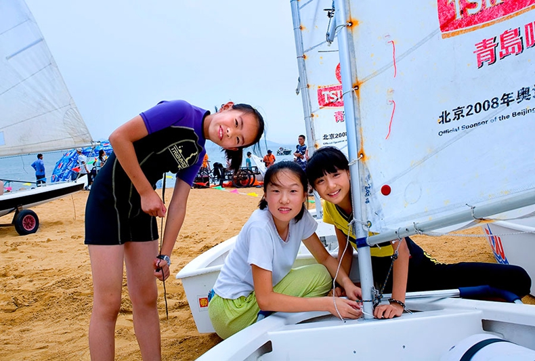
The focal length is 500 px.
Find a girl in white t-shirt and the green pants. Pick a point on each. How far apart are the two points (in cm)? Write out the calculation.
Girl in white t-shirt: pixel (275, 260), depth ≈ 203.1 cm
Green pants: pixel (248, 305), depth ≈ 209.1 cm
Gap across the image ≈ 22.5 cm
Depth gap = 209.1 - 203.1 = 6.0 cm
Distance = √(gap across the image² + depth gap²) = √(22.5² + 6.0²) = 23.3 cm
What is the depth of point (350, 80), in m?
1.696
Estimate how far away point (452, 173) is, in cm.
158.8
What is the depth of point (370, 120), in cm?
168.6
